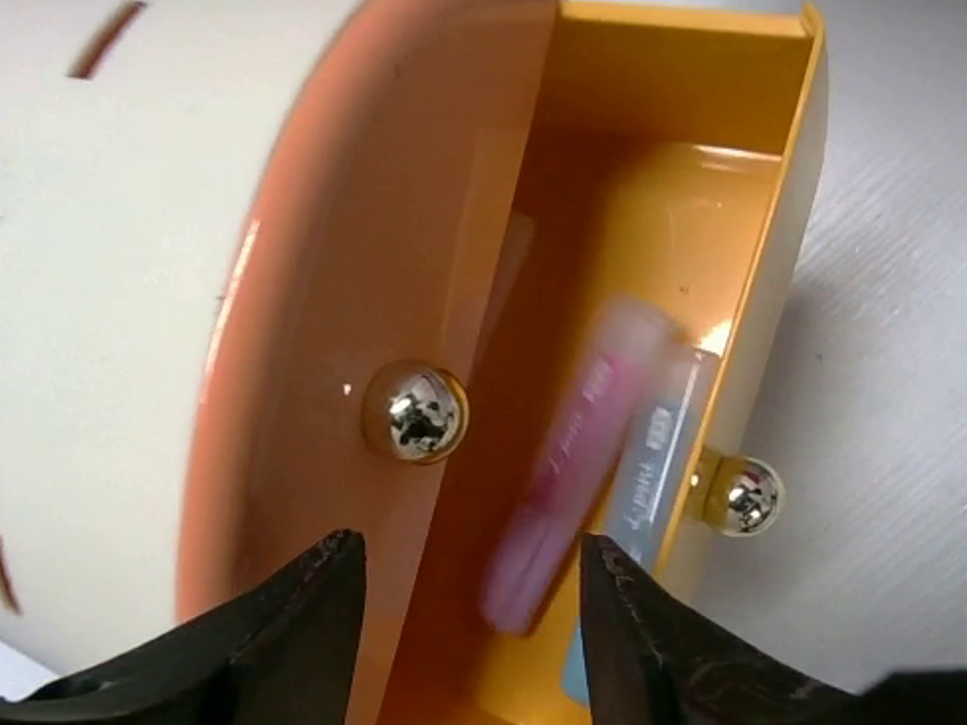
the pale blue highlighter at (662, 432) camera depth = 23 centimeters.
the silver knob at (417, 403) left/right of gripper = Left.
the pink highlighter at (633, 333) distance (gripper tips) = 12 centimeters.
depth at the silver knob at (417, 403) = 16 centimeters.
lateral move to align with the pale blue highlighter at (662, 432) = 5 centimeters to the right.
